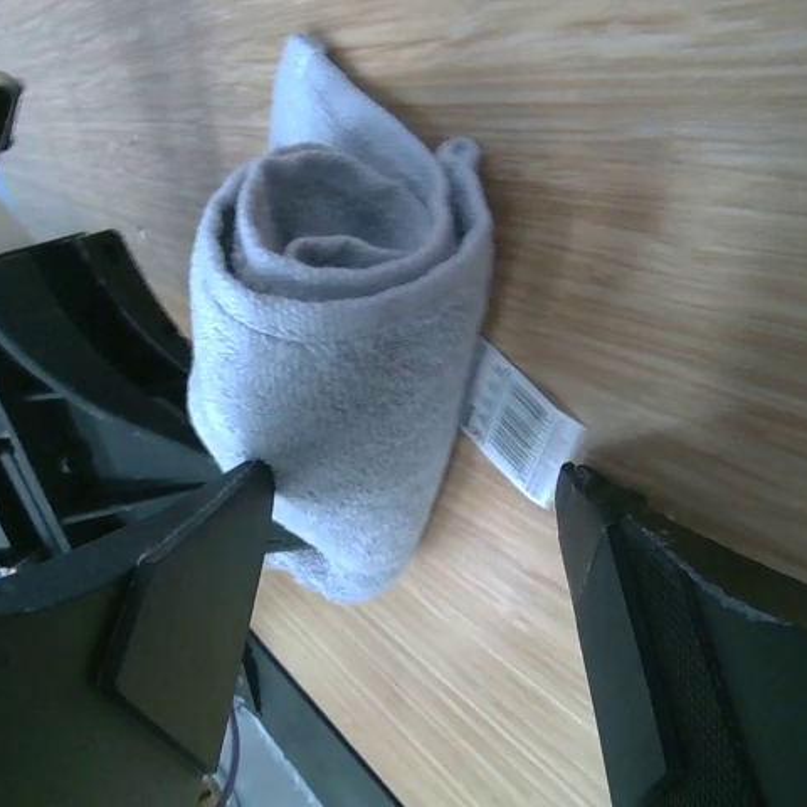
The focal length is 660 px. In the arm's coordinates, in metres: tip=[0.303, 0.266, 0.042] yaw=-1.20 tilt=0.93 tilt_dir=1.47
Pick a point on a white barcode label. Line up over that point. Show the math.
White barcode label: pixel (520, 421)
Spot straight below the gripper: (502, 438)
Gap right in the image ≈ 0.005 m
Gap up in the image ≈ 0.008 m
Image right, in the arm's axes = (cos(yaw), sin(yaw)) = (cos(-1.20), sin(-1.20)) = (0.362, -0.932)
Image up, in the arm's axes = (-sin(yaw), cos(yaw)) = (0.932, 0.362)
Move = gap right × image right + gap up × image up = 0.005 × (0.362, -0.932) + 0.008 × (0.932, 0.362) = (0.009, -0.002) m
New position = tip + move = (0.303, 0.266) + (0.009, -0.002) = (0.312, 0.264) m
Distance to move = √(0.009² + (-0.002)²) = 0.009 m
Lined up to begin with (within 0.02 m)? 0.009 < 0.02, so yes
